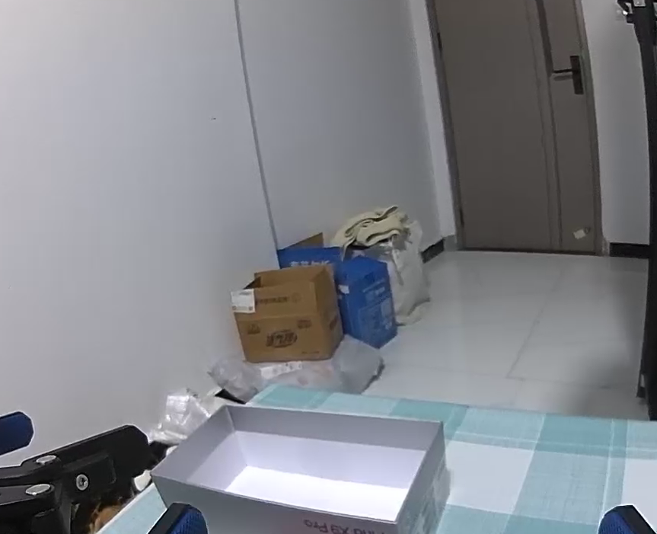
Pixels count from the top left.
(1) Of the spot at (355,171) and the spot at (253,358), which lies nearer to the camera? Answer in a sentence.
Solution: Checking the spot at (355,171) against the spot at (253,358), the one with less depth is the spot at (253,358).
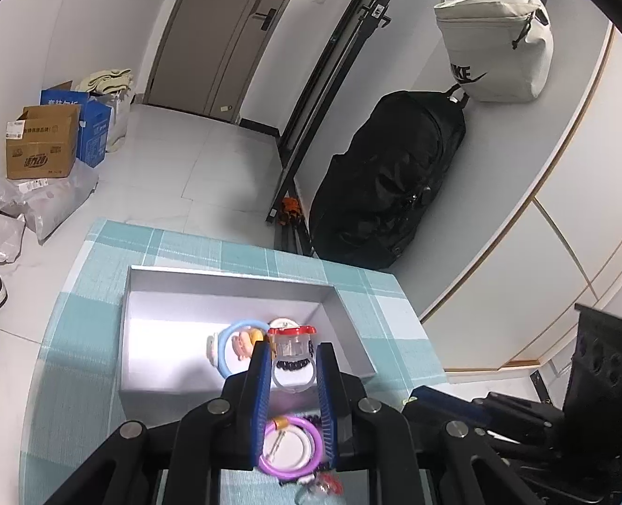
(2) Of the spot at (225,235) and the spot at (103,395), which lies nearer to the camera? Answer in a sentence.
Solution: Checking the spot at (225,235) against the spot at (103,395), the one with less depth is the spot at (103,395).
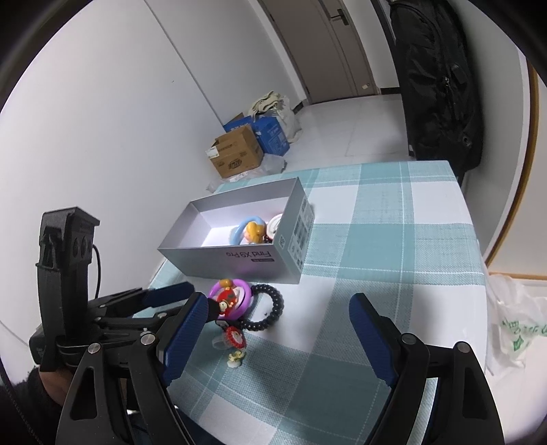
(3) Of the spot at (163,119) and the spot at (457,216), which lies nearer to the camera? Answer in a sentence.
Solution: Checking the spot at (163,119) against the spot at (457,216), the one with less depth is the spot at (457,216).
